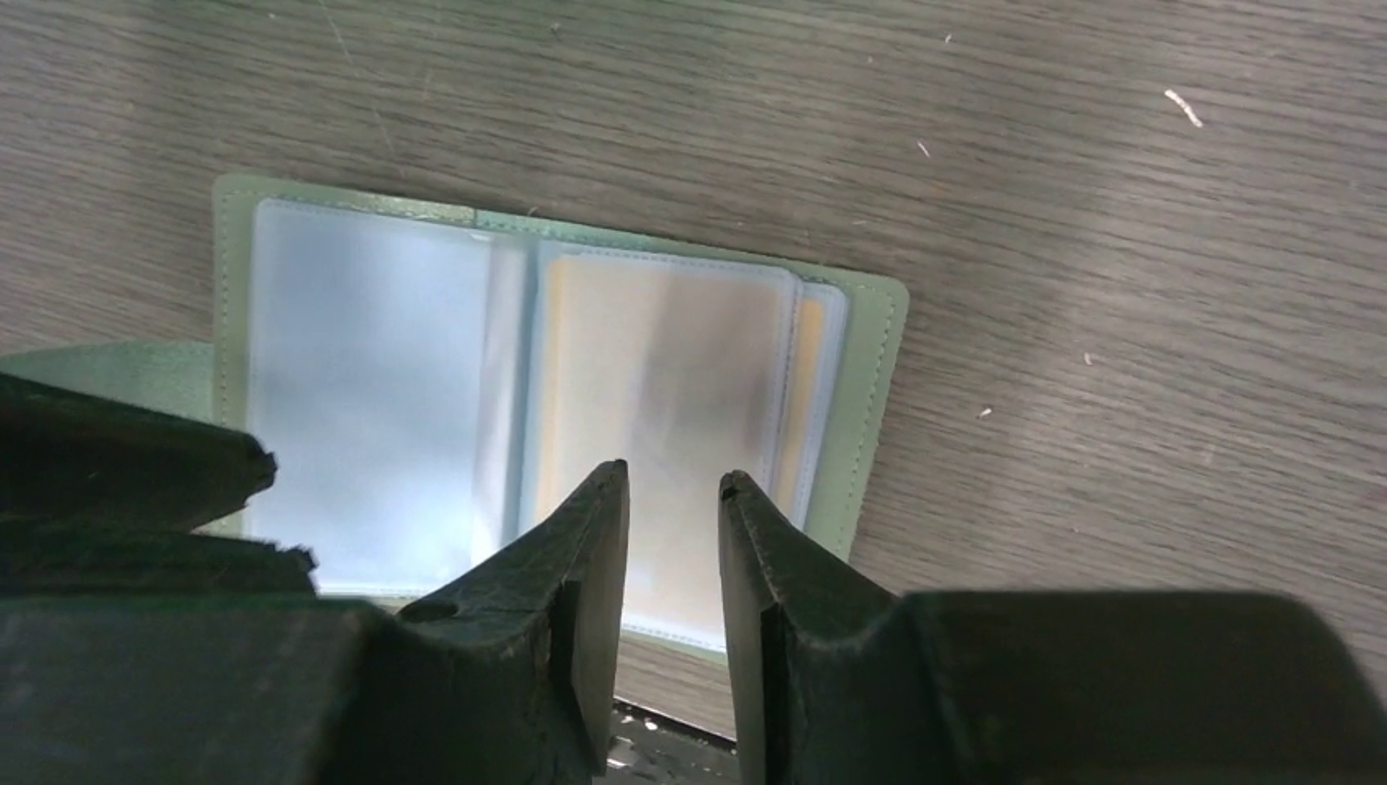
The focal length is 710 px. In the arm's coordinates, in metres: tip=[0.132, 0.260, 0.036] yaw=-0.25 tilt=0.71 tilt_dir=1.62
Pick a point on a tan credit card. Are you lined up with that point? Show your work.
Tan credit card: pixel (669, 385)
Spot straight below the gripper: (694, 458)
Error right in the picture: about -0.006 m
Error up in the picture: about 0.018 m
Picture right, in the arm's axes = (cos(yaw), sin(yaw)) = (cos(-0.25), sin(-0.25)) = (0.969, -0.247)
Picture up, in the arm's axes = (-sin(yaw), cos(yaw)) = (0.247, 0.969)
Move = error right * picture right + error up * picture up = -0.006 * (0.969, -0.247) + 0.018 * (0.247, 0.969) = (-0.001, 0.019) m
New position = tip + move = (0.132, 0.260) + (-0.001, 0.019) = (0.131, 0.279) m
Distance to move = sqrt((-0.001)^2 + 0.019^2) = 0.019 m
Lined up (within 0.02 m)? 0.019 < 0.02, so yes
